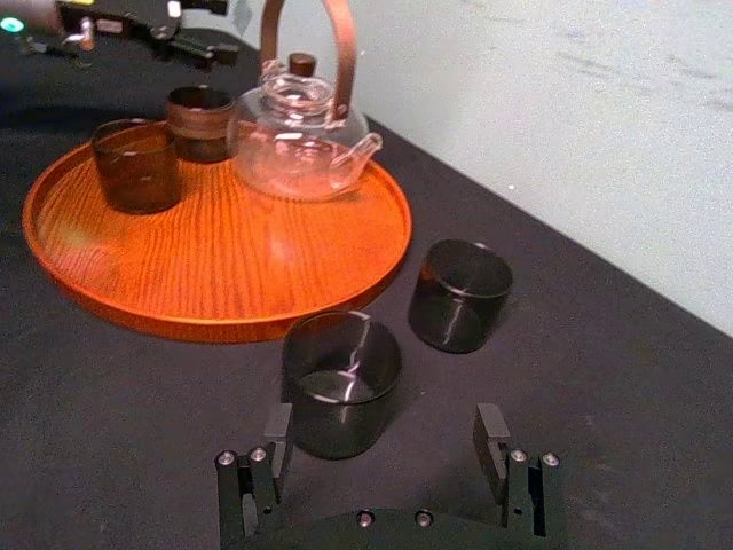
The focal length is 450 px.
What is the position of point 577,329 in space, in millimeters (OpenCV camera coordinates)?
(174, 39, 374)

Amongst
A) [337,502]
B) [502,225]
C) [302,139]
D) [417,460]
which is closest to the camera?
[337,502]

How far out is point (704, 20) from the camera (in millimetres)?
356

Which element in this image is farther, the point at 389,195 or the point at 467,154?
the point at 467,154

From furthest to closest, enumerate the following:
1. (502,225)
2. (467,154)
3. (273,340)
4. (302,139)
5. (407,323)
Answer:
(467,154)
(502,225)
(302,139)
(407,323)
(273,340)

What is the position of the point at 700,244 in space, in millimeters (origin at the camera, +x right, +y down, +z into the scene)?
(305, -34, 411)

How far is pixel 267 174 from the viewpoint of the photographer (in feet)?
1.389

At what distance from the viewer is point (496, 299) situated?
0.976 ft

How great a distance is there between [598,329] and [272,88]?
361 millimetres

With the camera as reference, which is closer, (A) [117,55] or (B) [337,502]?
(B) [337,502]

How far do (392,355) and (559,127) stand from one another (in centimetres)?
34.5

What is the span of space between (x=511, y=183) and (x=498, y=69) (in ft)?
0.420

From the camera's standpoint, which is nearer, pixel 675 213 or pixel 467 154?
pixel 675 213

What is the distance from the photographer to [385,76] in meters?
0.628

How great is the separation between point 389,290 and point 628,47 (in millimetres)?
306

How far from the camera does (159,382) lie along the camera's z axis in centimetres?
27.5

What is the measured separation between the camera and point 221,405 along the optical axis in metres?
0.269

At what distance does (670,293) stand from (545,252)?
127mm

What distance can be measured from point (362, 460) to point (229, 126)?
13.29 inches

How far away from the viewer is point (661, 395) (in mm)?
331

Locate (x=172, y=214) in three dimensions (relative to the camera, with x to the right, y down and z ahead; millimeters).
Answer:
(-175, -60, 400)

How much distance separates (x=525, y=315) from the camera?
14.81 inches

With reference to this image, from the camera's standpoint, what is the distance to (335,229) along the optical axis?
1.389ft
